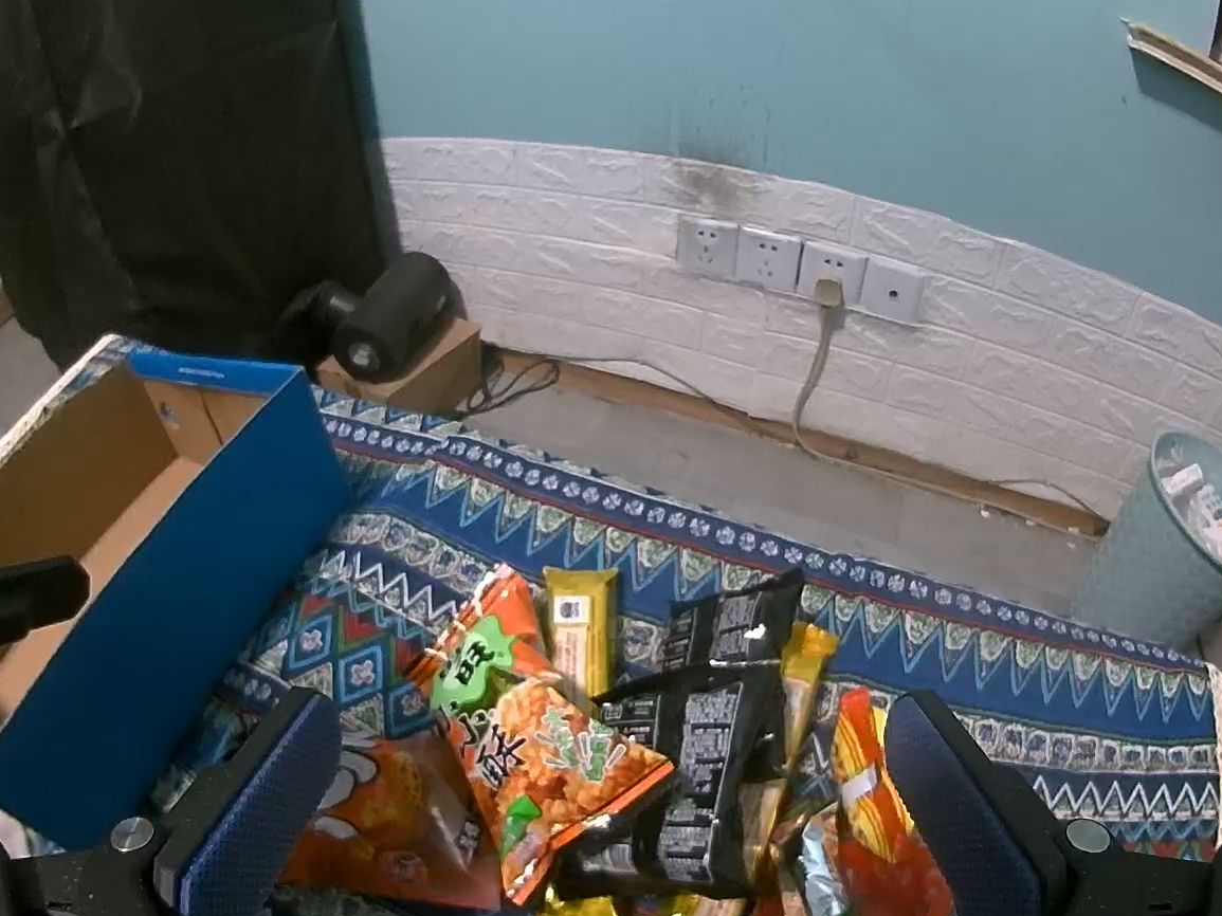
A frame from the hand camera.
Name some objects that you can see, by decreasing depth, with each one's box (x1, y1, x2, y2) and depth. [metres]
- brown cardboard box: [316, 318, 482, 415], 1.016 m
- white power socket: [676, 216, 738, 281], 0.825 m
- white power socket: [735, 227, 803, 293], 0.804 m
- white power socket: [797, 241, 868, 305], 0.769 m
- white power socket: [858, 258, 925, 324], 0.754 m
- yellow snack packet: [543, 568, 618, 699], 0.345 m
- yellow snack packet: [741, 621, 839, 880], 0.327 m
- black snack bag: [662, 568, 805, 671], 0.303 m
- black snack bag: [558, 665, 785, 898], 0.255 m
- orange snack bag: [280, 732, 500, 910], 0.247 m
- orange snack bag: [409, 565, 673, 904], 0.232 m

